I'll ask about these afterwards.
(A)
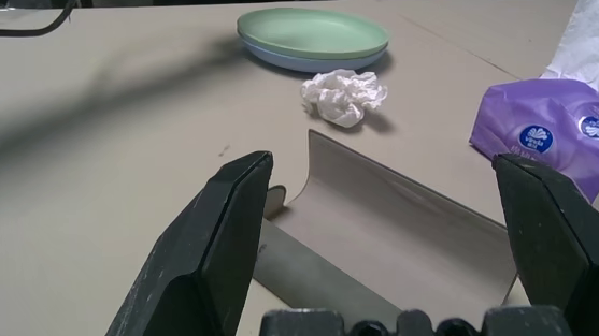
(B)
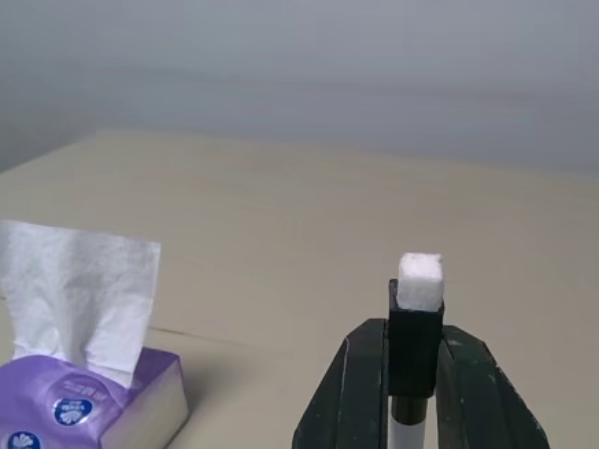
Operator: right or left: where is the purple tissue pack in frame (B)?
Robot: left
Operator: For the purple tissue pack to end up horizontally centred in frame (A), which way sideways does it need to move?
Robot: left
